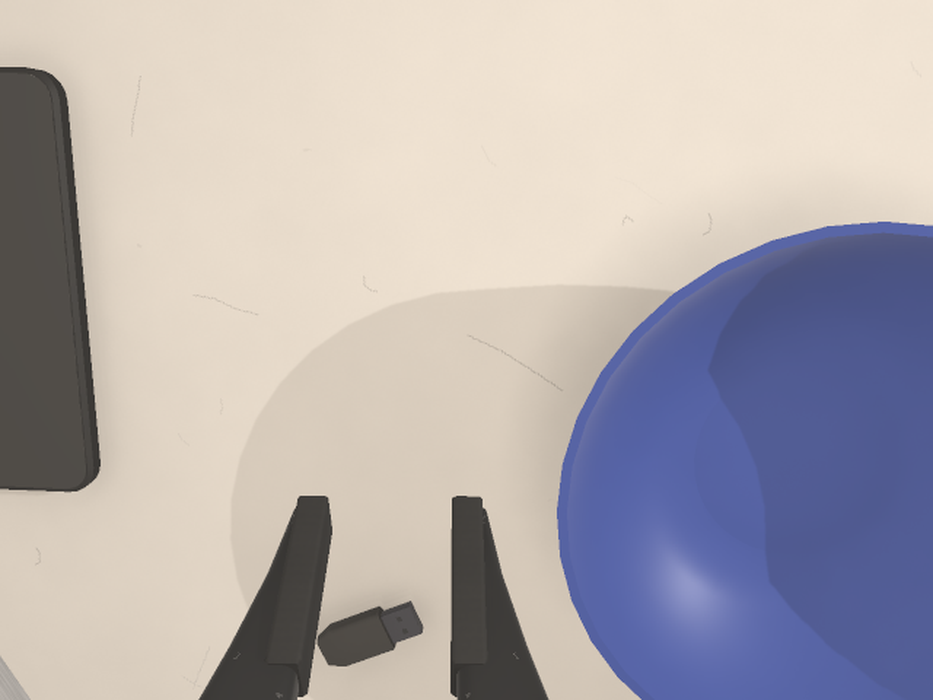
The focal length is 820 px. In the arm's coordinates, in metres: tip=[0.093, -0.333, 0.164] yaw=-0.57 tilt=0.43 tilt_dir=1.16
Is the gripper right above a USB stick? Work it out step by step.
USB stick: at (368, 635)
Going straight down, the gripper lands at: (455, 329)
Gap right in the image ≈ -0.031 m
Gap up in the image ≈ -0.115 m
Image right, in the arm's axes = (cos(yaw), sin(yaw)) = (cos(-0.57), sin(-0.57)) = (0.842, -0.540)
Image up, in the arm's axes = (-sin(yaw), cos(yaw)) = (0.540, 0.842)
Move = gap right × image right + gap up × image up = -0.031 × (0.842, -0.540) + (-0.115) × (0.540, 0.842) = (-0.088, -0.080) m
New position = tip + move = (0.093, -0.333) + (-0.088, -0.080) = (0.005, -0.413) m
Distance to move = √((-0.088)² + (-0.080)²) = 0.119 m
Lined up (within 0.02 m)? 0.119 ≥ 0.02, so no
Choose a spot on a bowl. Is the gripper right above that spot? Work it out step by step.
Bowl: at (766, 479)
Going straight down, the gripper lands at: (455, 329)
Gap right in the image ≈ 0.109 m
Gap up in the image ≈ -0.050 m
Image right, in the arm's axes = (cos(yaw), sin(yaw)) = (cos(-0.57), sin(-0.57)) = (0.842, -0.540)
Image up, in the arm's axes = (-sin(yaw), cos(yaw)) = (0.540, 0.842)
Move = gap right × image right + gap up × image up = 0.109 × (0.842, -0.540) + (-0.050) × (0.540, 0.842) = (0.065, -0.101) m
New position = tip + move = (0.093, -0.333) + (0.065, -0.101) = (0.158, -0.434) m
Distance to move = √(0.065² + (-0.101)²) = 0.120 m
Lined up (within 0.02 m)? 0.120 ≥ 0.02, so no
